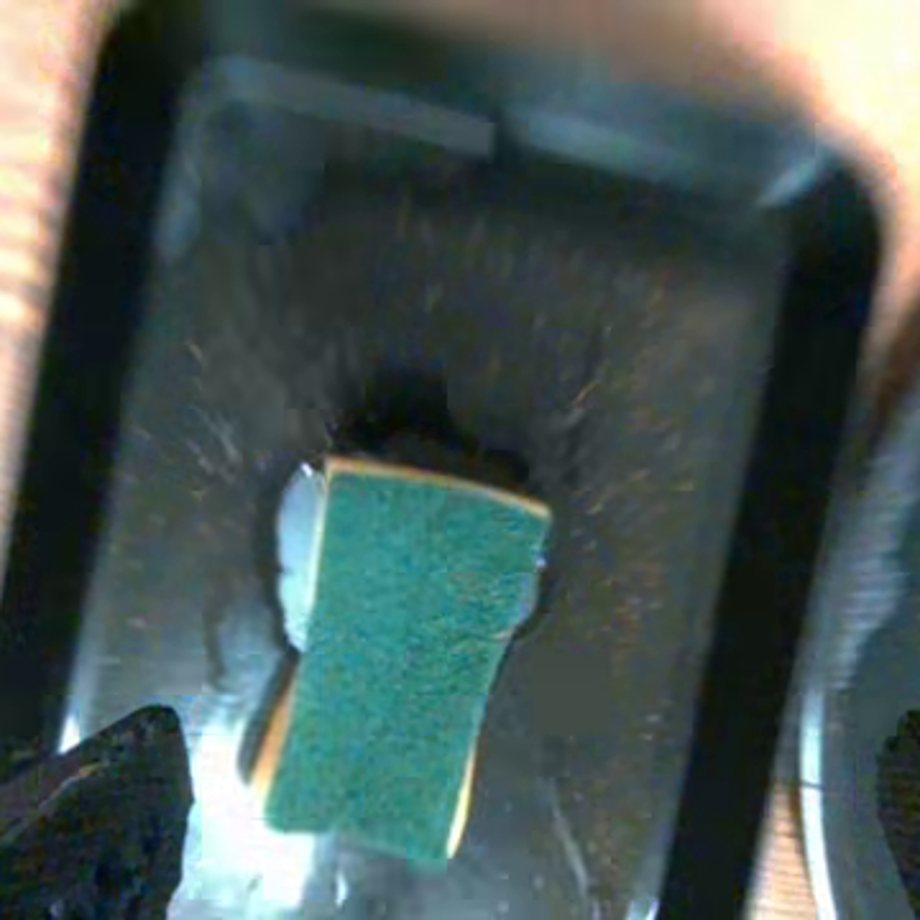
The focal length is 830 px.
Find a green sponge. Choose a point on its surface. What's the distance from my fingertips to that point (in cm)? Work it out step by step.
Where the fingertips would meet: pixel (527, 756), depth ≈ 9.5 cm
Green sponge: pixel (402, 650), depth ≈ 20.3 cm
Ahead = object depth - fingertip depth = 20.3 - 9.5 = 10.8 cm
Right of the fingertips ≈ -3.2 cm
Down from the fingertips ≈ 1.2 cm
Distance = sqrt(ahead^2 + right^2 + down^2) = sqrt(10.8^2 + (-3.2)^2 + 1.2^2) = 11.3 cm
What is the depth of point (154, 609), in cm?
21.7
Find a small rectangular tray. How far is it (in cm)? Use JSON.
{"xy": [70, 461], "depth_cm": 19.5}
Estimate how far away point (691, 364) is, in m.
0.240
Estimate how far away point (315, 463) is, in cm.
22.3
